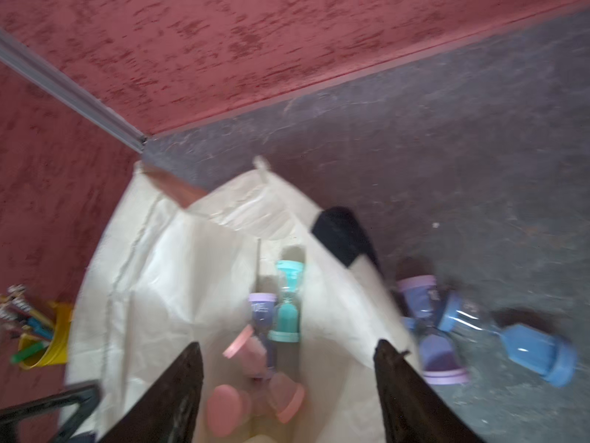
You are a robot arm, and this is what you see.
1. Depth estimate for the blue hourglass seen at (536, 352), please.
24.3 centimeters.
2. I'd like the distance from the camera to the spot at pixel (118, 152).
65.8 centimeters.
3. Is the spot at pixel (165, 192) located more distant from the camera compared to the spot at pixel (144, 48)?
Nope.
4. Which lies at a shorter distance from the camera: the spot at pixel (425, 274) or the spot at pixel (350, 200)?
The spot at pixel (425, 274).
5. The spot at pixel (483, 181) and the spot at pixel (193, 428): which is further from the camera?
The spot at pixel (483, 181).
